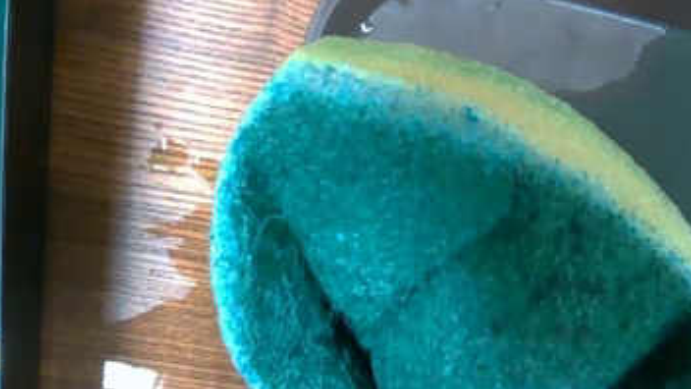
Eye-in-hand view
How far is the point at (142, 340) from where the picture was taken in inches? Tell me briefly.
Its depth is about 9.0 inches.
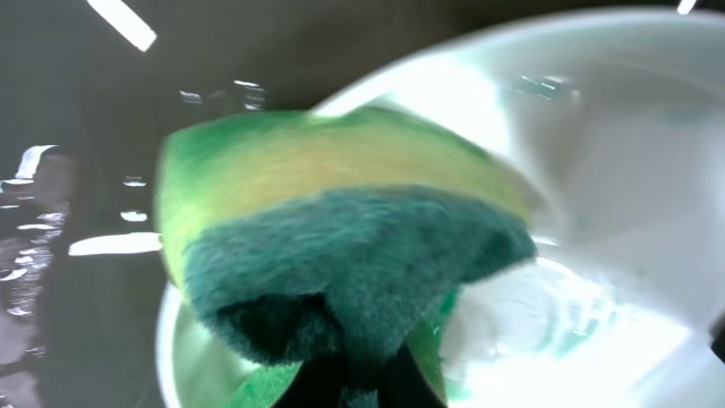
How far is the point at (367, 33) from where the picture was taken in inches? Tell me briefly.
Its depth is about 3.0 inches.
